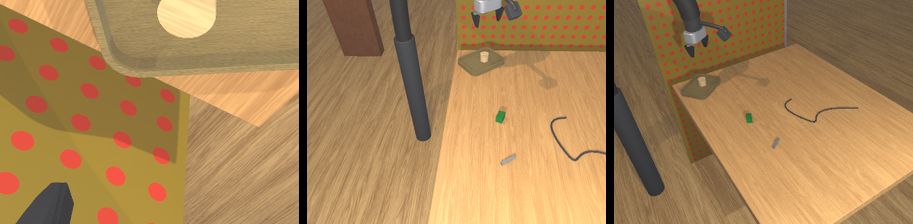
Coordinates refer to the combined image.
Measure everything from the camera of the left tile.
What depth would a depth sensor at the camera report for pixel (103, 217) (cm)?
Answer: 39.6 cm
When you look at this photo, can you tell me which of the two, pixel (66, 143) or the cylinder located at (187, 0), is positioned farther away from the camera that took it?
Answer: pixel (66, 143)
How far off is pixel (187, 107) from whoever took this picture (cm)?
Answer: 53.0 cm
Tell me if pixel (1, 21) is farther away than pixel (156, 26). (Y/N)
Answer: Y
Estimate how far from the lens pixel (278, 162) is. Use cm.
Answer: 135.5 cm
Straight-line distance, pixel (156, 26) to the cylinder located at (187, 0) (cm)?
Answer: 5.1 cm
